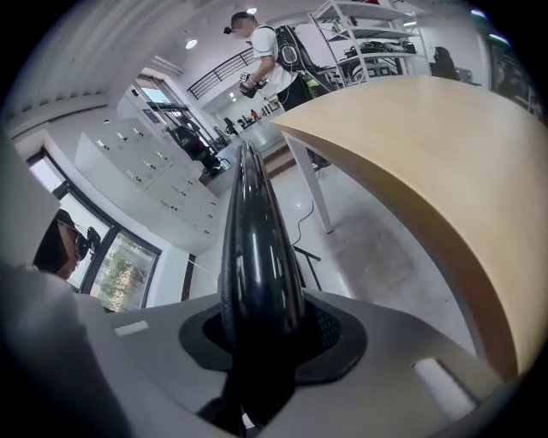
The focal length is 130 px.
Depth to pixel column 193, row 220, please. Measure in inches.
53.0 inches
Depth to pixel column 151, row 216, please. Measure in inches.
40.2 inches
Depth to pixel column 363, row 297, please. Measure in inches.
22.2 inches
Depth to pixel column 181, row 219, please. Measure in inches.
46.4 inches
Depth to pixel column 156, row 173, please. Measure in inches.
41.5 inches
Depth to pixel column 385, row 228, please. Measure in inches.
27.3 inches
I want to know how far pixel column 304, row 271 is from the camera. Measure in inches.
33.0 inches
